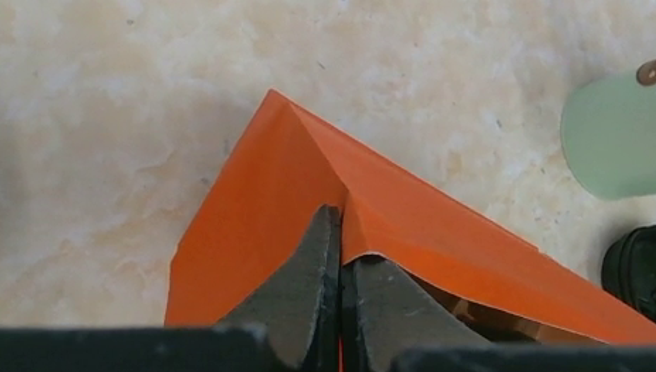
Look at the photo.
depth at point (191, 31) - 38.9 centimeters
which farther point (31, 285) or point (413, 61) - point (413, 61)
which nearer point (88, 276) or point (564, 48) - point (88, 276)
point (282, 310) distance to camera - 8.6 centimeters
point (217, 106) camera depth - 39.1 centimeters
